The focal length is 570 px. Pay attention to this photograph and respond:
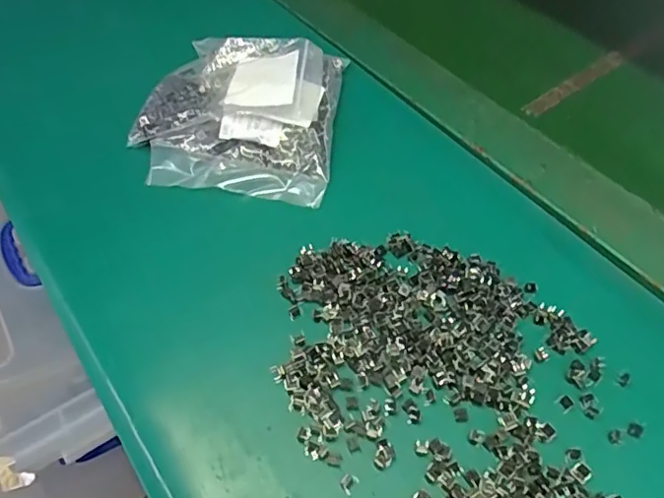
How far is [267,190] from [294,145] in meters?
0.041

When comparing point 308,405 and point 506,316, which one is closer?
point 308,405

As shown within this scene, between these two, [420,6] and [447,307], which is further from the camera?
[420,6]

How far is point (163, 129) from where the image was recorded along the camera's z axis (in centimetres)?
42.0

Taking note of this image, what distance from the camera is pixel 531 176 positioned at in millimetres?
405

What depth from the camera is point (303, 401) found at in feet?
0.999

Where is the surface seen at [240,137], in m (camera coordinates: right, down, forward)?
(-0.067, -0.082, 0.416)

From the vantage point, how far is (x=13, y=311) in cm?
77.3

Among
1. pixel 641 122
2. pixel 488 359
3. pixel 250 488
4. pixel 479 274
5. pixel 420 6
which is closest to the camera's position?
pixel 250 488

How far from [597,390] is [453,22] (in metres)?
1.201

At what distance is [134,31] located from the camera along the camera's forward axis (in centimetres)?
79.8

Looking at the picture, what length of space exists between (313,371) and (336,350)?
0.059 feet

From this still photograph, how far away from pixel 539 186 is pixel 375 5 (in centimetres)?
91.2

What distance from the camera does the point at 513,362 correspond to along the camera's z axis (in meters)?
0.317

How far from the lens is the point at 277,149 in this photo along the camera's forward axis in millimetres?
415

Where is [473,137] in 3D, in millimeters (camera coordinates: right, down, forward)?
(108, -85, 433)

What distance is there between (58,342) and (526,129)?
638 millimetres

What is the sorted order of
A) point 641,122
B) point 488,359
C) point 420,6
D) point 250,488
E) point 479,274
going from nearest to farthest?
1. point 250,488
2. point 488,359
3. point 479,274
4. point 641,122
5. point 420,6

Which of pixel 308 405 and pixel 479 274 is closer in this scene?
pixel 308 405

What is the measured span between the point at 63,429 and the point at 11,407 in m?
0.078

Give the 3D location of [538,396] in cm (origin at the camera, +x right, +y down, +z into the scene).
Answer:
(11.1, 8.0, 30.6)

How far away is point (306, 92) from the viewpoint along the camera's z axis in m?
0.421

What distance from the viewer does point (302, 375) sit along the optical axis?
312 millimetres
